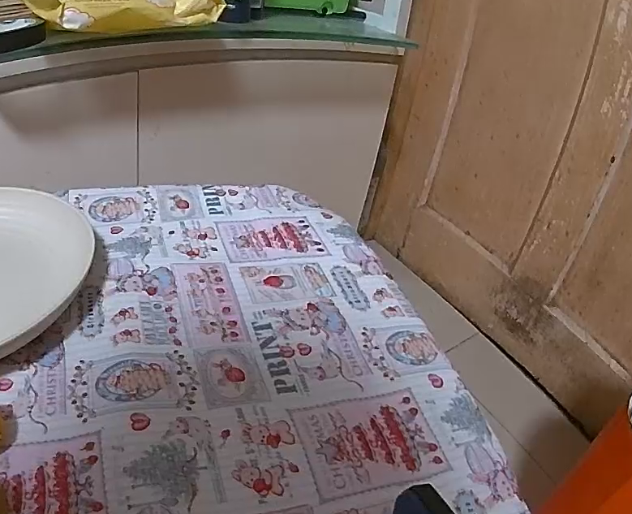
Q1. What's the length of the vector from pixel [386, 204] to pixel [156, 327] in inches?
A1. About 32.7 in.

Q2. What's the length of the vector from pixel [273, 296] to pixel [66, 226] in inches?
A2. About 5.7 in.

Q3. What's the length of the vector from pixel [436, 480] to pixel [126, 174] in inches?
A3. About 17.9 in.

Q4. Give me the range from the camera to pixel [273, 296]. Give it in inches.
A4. About 12.1 in.

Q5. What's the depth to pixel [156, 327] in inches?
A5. About 10.4 in.

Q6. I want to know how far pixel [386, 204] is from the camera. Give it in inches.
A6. About 41.2 in.

